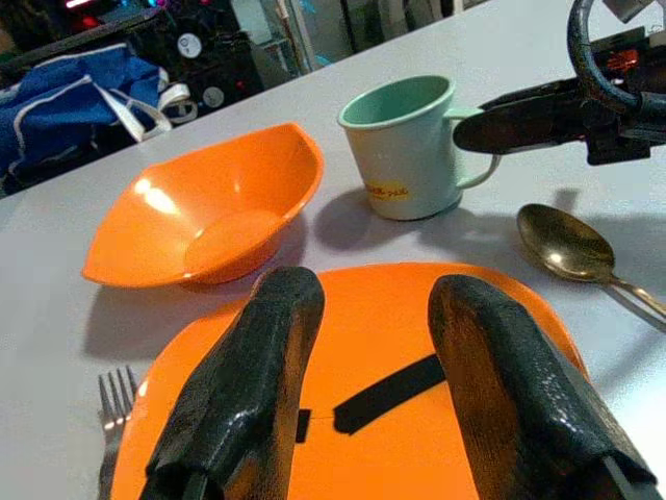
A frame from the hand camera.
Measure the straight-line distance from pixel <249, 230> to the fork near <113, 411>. Roughly 16.5 cm.
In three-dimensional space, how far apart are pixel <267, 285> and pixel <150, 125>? Roughly 70.1 cm.
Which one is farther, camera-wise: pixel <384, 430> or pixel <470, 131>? Pixel <470, 131>.
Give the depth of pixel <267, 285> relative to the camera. Roughly 8.7 cm.
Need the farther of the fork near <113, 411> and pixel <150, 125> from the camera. Pixel <150, 125>.
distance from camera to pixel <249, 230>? Roughly 35.7 cm.
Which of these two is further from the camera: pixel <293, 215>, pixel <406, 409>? Pixel <293, 215>.
